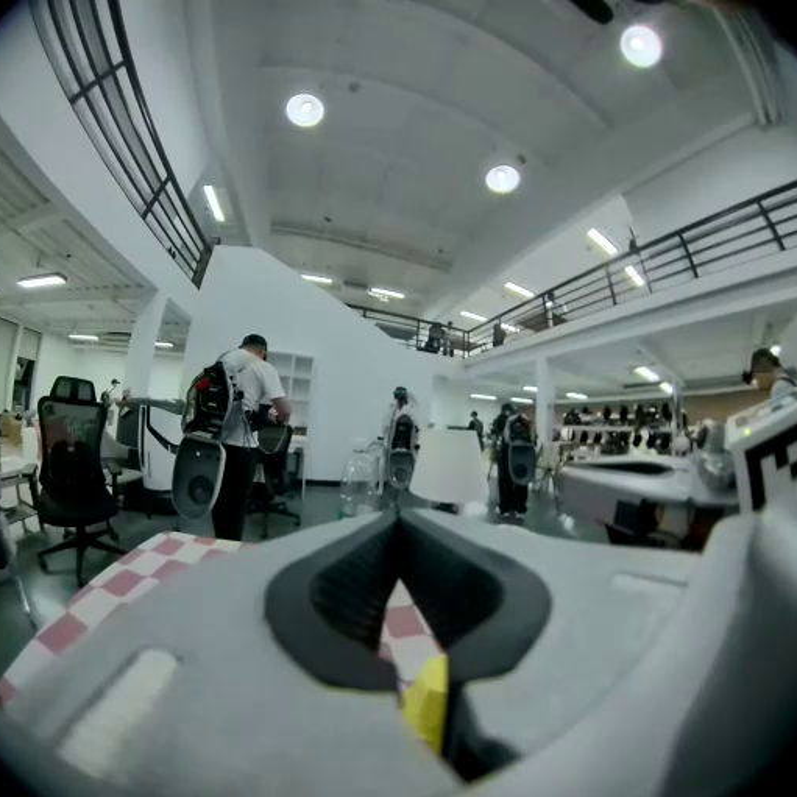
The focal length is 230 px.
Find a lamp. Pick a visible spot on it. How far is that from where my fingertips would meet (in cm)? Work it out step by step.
Where the fingertips would meet: at (405, 505), depth ≈ 11.0 cm
Lamp: at (448, 474), depth ≈ 51.9 cm
Ahead = object depth - fingertip depth = 51.9 - 11.0 = 40.9 cm
Right of the fingertips ≈ 12.8 cm
Down from the fingertips ≈ 12.5 cm
Distance = √(ahead² + right² + down²) = √(40.9² + 12.8² + 12.5²) = 44.6 cm
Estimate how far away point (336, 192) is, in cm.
371.4
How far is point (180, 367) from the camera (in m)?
3.707
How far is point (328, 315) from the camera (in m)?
3.124
